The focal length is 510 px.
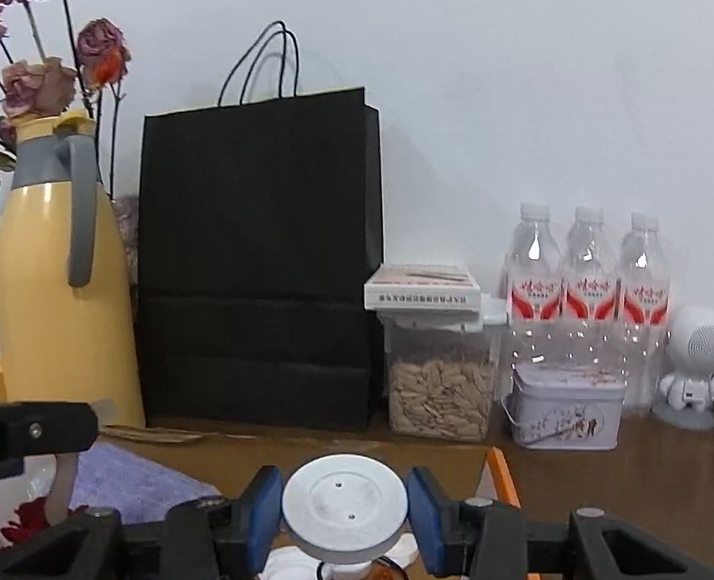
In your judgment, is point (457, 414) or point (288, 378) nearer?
point (457, 414)

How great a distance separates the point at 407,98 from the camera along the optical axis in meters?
0.553

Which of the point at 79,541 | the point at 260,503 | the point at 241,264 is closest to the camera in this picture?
the point at 79,541

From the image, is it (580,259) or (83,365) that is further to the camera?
(580,259)

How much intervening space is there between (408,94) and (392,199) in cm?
12.4

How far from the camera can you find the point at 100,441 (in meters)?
0.312

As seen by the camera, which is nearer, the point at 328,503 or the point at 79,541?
the point at 79,541

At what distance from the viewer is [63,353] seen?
15.25 inches

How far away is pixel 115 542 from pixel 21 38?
0.873 meters

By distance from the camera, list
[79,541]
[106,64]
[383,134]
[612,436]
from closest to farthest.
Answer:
[79,541] → [106,64] → [612,436] → [383,134]

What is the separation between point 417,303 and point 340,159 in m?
0.150

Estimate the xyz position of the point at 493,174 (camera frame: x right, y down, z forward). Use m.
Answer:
(0.151, -0.131, 0.548)

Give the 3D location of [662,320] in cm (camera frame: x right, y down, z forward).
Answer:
(32.6, 2.3, 47.7)

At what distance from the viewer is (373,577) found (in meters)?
0.253

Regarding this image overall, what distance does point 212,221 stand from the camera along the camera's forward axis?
0.501m

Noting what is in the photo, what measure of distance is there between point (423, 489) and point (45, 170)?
1.402ft

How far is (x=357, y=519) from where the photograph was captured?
4.80 inches

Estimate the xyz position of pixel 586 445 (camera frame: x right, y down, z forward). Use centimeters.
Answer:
(21.5, 13.8, 42.7)

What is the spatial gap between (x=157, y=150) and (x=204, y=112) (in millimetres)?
66

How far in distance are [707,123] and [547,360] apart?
0.359 m

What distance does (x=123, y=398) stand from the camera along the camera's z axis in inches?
17.07

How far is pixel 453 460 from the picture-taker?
0.285 meters

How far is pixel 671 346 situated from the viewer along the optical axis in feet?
1.596
